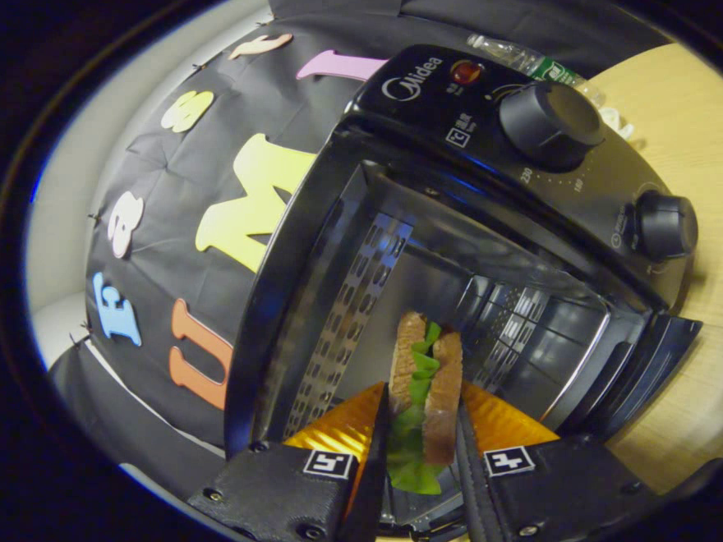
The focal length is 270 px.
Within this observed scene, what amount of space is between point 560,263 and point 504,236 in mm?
27

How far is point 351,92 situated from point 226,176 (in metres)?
0.387

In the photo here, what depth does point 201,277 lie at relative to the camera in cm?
59.7

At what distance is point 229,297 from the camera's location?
58.8 cm

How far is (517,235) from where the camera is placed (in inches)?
3.30

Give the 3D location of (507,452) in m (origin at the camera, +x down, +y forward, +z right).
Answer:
(0.063, 0.053, 0.040)

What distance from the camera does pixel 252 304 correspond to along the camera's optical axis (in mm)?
89

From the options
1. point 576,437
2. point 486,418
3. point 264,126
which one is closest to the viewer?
point 576,437

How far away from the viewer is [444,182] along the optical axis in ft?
0.247

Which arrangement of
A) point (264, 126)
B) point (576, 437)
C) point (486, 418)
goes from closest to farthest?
point (576, 437) → point (486, 418) → point (264, 126)

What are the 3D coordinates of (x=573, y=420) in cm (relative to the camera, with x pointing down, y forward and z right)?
(9.9, 9.0, 11.4)

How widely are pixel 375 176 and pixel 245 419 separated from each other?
131 mm

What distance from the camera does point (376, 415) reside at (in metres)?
0.098

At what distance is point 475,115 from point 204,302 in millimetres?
717

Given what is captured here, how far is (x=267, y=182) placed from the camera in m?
0.567

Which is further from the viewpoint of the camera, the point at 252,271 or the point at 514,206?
the point at 252,271

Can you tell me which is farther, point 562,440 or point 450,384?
point 450,384

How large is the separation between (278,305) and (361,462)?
0.066 meters

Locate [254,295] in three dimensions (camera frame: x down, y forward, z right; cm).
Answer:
(0.9, 8.8, -3.8)

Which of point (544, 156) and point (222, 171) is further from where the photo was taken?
point (222, 171)

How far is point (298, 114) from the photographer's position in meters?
0.546

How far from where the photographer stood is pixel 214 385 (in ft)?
2.012
